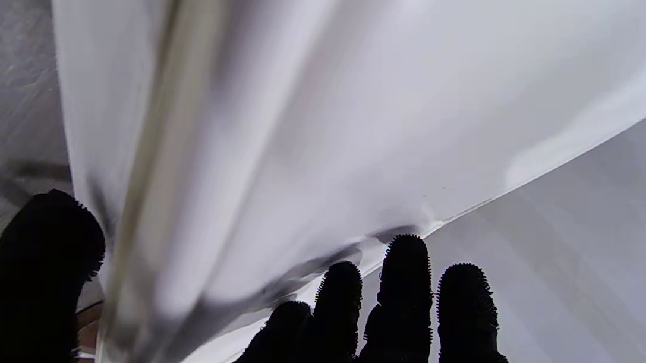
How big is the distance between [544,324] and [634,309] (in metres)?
0.08

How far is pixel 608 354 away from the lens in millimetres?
338

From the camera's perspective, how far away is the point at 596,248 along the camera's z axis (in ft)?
1.24

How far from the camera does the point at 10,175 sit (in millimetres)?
139

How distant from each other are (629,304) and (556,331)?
73 mm

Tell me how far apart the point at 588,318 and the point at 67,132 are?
482 mm

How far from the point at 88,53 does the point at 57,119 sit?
0.06 m

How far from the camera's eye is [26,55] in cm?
10.8

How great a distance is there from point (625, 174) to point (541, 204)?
0.09m

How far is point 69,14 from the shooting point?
0.304 feet

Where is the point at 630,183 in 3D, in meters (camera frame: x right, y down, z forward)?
(0.345, 0.004, 0.390)

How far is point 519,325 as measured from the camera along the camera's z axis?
37.5 centimetres

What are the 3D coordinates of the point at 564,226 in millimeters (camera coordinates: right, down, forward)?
(280, 53, 397)

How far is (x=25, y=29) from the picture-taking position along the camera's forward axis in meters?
0.10

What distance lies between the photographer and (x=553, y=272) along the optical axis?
0.38 metres

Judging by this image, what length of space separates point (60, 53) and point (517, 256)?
1.497 ft

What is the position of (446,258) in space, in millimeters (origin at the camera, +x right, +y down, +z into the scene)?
(160, 101, 434)

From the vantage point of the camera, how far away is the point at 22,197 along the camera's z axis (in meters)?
0.15
